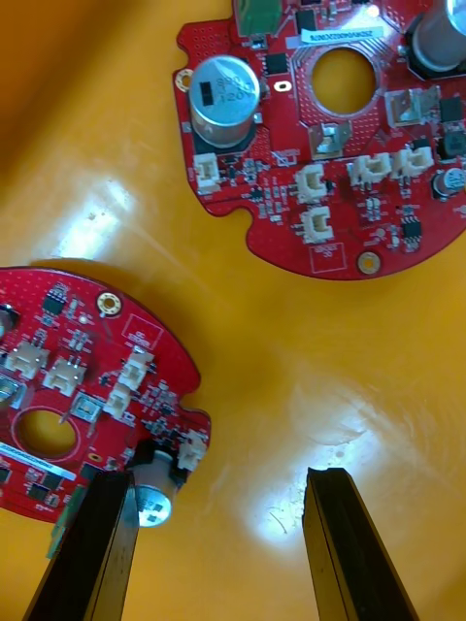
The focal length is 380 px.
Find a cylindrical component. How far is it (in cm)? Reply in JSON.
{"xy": [223, 102], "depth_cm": 8.5}
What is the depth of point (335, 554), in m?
0.07
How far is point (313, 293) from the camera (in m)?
0.12
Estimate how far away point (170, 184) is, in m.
0.11
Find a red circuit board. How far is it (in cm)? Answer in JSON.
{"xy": [75, 326], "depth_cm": 10.5}
